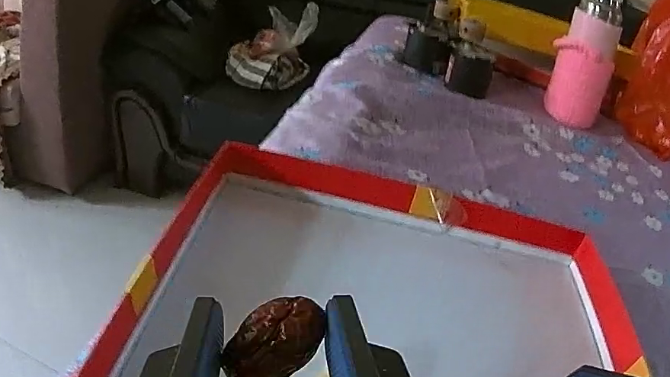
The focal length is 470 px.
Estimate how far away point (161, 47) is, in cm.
131.1
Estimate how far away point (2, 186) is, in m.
1.492
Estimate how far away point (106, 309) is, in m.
1.133
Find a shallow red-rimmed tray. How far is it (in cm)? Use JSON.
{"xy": [492, 302], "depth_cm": 24.8}
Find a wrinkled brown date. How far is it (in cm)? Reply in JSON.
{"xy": [280, 333], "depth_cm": 11.2}
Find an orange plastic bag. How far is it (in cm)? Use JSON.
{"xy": [657, 113], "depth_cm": 46.5}
